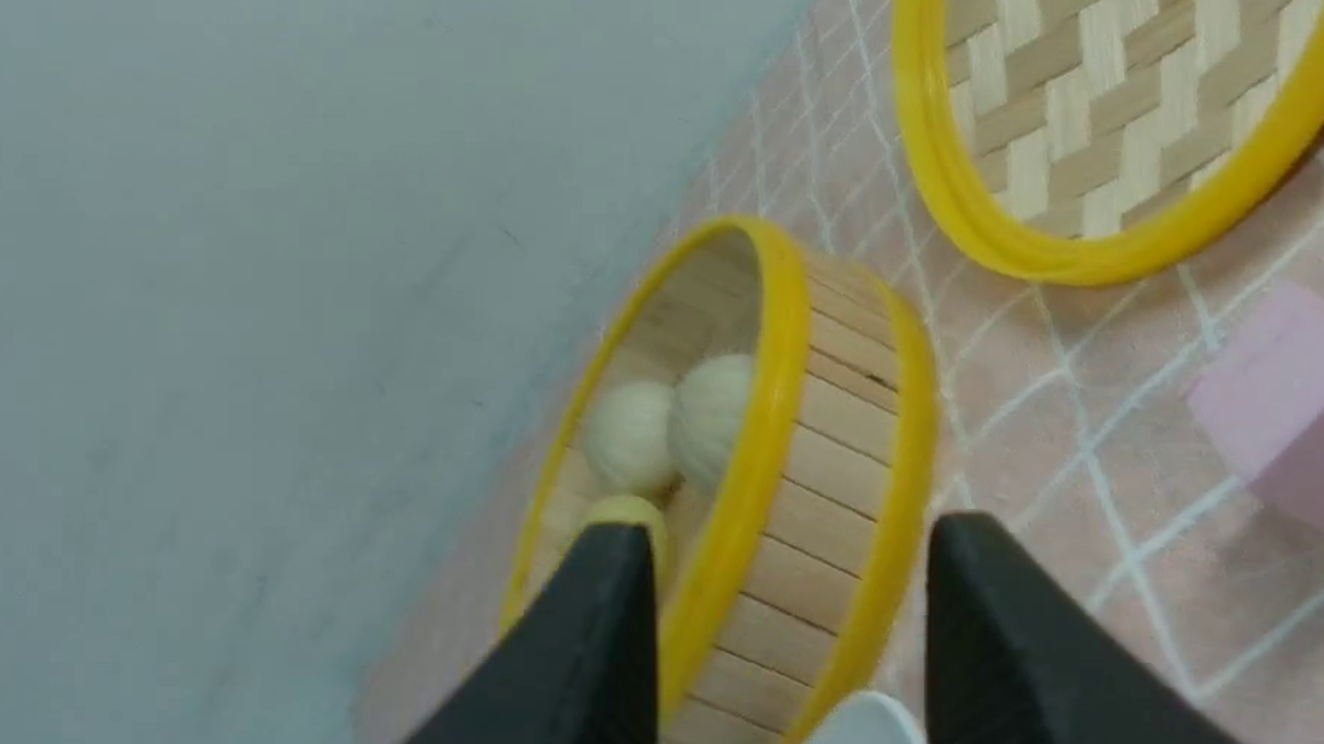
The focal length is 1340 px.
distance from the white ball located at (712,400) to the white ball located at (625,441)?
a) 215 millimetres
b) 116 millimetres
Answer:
b
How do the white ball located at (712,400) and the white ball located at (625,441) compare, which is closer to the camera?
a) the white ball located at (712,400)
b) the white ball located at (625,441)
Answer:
a
